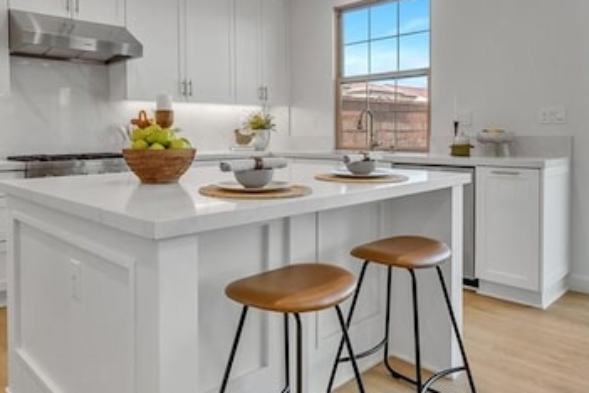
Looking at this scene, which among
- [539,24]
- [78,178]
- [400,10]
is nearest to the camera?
[78,178]

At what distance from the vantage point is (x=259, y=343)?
5.72 feet

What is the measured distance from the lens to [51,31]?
298 centimetres

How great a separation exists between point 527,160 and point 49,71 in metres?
3.44

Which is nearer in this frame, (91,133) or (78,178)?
(78,178)

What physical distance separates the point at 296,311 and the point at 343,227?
0.82 m

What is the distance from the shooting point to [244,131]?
4748 mm

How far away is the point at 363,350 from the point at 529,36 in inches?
104

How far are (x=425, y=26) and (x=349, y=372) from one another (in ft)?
10.2

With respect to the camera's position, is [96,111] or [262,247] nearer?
[262,247]

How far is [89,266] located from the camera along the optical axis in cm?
130

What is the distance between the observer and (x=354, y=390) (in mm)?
2123

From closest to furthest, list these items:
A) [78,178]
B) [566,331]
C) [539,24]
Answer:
[78,178] → [566,331] → [539,24]

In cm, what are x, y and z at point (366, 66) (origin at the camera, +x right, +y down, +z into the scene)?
(68, -128, 464)

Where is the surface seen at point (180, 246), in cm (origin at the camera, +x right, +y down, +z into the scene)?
(-27, 11, 109)

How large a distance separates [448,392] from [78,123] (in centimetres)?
315

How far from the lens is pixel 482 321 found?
117 inches

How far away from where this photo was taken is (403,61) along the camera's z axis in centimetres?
438

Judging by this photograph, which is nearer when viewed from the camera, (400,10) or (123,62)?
(123,62)

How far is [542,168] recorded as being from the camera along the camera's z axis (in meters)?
3.08

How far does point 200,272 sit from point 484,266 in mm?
2439

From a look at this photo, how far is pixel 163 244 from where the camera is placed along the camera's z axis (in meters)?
1.05

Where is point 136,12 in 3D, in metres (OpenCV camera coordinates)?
(-1.30, -1.51, 3.62)
